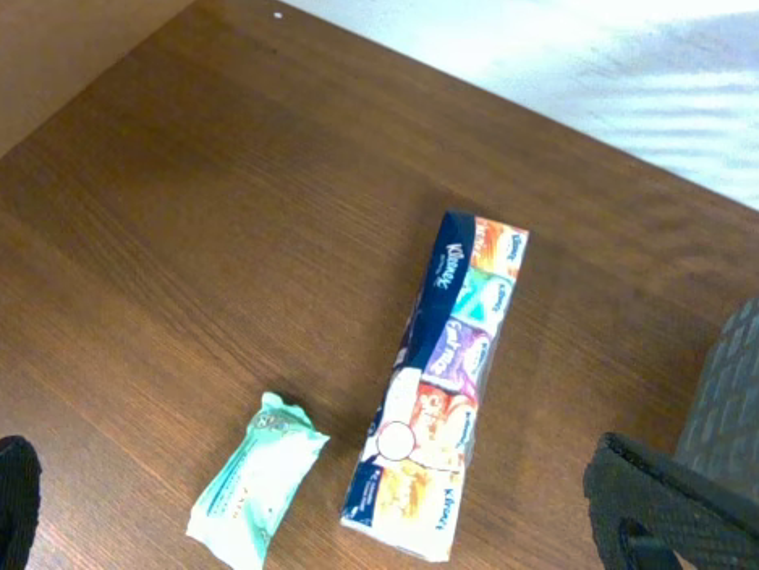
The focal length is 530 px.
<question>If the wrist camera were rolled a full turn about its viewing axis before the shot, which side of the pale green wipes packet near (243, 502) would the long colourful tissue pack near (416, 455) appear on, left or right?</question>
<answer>Right</answer>
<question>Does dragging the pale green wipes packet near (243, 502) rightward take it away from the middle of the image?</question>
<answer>No</answer>
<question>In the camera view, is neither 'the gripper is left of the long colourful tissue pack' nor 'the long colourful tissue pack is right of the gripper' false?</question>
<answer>Yes</answer>
